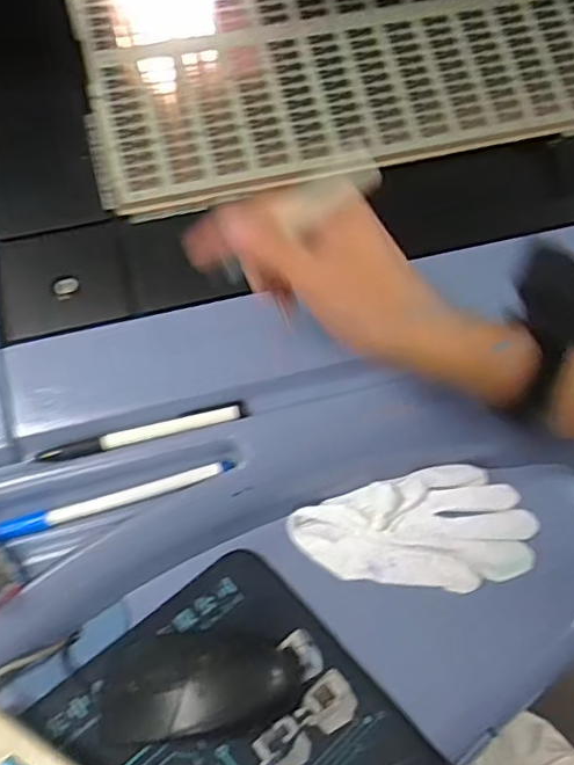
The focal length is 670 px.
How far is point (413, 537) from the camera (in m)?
0.43
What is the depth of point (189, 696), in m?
0.37
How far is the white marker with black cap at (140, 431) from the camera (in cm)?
42.2
